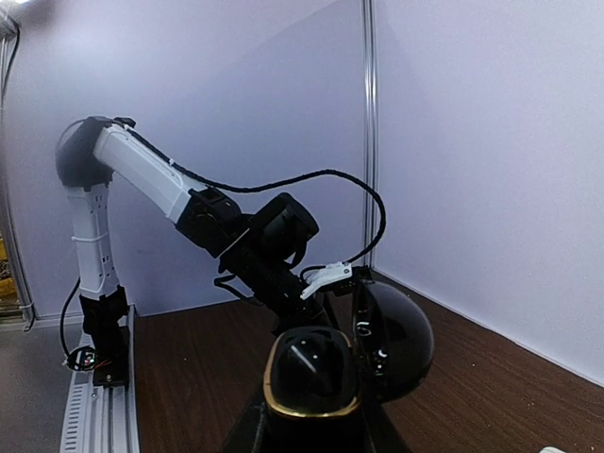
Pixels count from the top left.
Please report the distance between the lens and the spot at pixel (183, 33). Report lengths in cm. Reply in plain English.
Along the camera's viewing axis, the spot at pixel (183, 33) is 63.7 centimeters out.
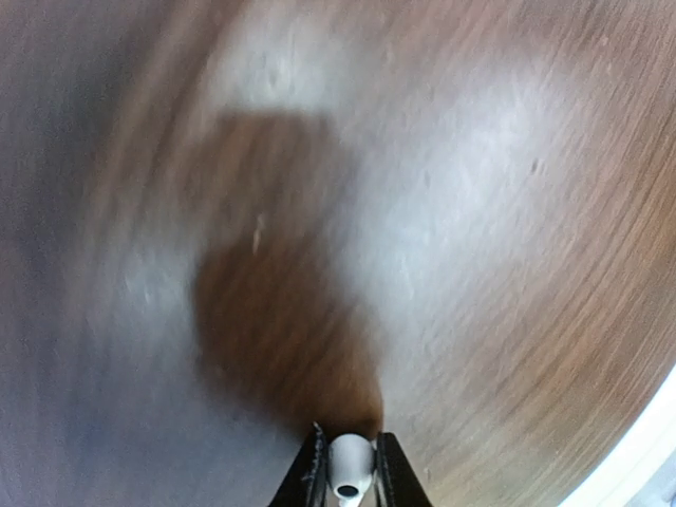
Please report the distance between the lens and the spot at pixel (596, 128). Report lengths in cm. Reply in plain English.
Along the camera's viewing axis, the spot at pixel (596, 128) is 7.9 centimeters out.
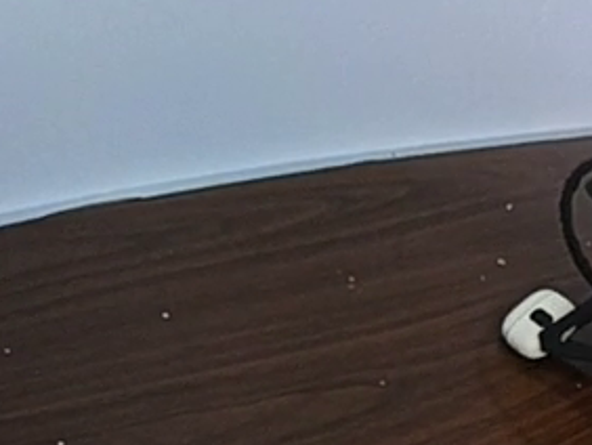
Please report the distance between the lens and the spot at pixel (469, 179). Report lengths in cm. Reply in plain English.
Along the camera's viewing axis, the spot at pixel (469, 179) is 67.3 centimeters out.
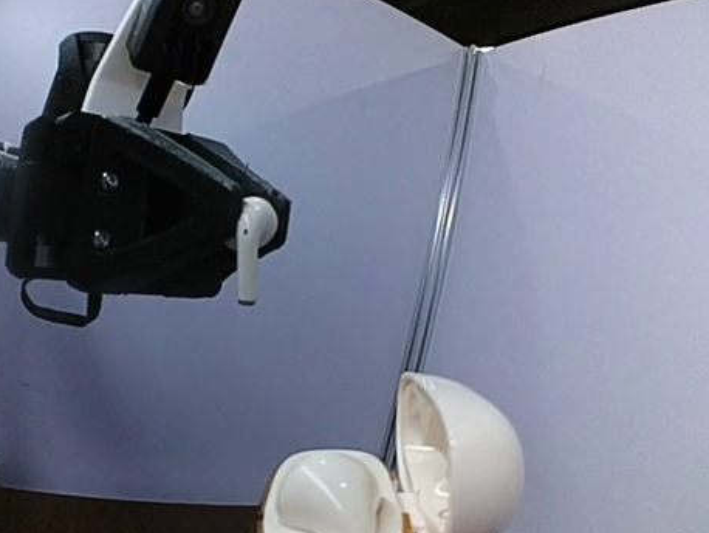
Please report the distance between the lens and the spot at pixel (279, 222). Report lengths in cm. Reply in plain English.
Along the camera's viewing axis, the spot at pixel (279, 222) is 15.5 centimeters out.
